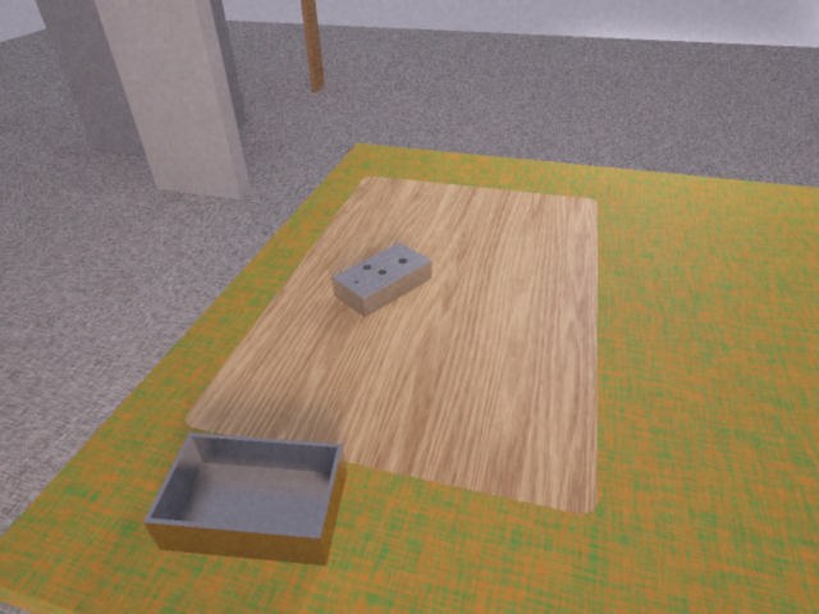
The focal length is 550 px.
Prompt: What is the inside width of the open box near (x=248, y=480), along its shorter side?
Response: 7 cm.

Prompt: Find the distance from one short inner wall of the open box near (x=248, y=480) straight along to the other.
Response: 11 cm.

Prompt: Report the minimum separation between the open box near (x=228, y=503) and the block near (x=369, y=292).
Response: 19 cm.

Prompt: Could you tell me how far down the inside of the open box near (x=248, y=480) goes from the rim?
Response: 3 cm.

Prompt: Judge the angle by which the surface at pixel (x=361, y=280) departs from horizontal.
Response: 1 deg.

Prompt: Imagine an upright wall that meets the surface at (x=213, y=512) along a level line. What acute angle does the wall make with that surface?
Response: 90 deg.

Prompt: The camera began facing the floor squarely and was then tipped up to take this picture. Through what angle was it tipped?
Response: 51 deg.

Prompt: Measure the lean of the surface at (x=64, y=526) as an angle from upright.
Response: 90 deg.

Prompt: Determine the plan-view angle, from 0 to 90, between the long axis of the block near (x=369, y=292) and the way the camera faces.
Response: 47 deg.

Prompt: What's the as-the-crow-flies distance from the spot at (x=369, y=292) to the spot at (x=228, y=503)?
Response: 25 cm.

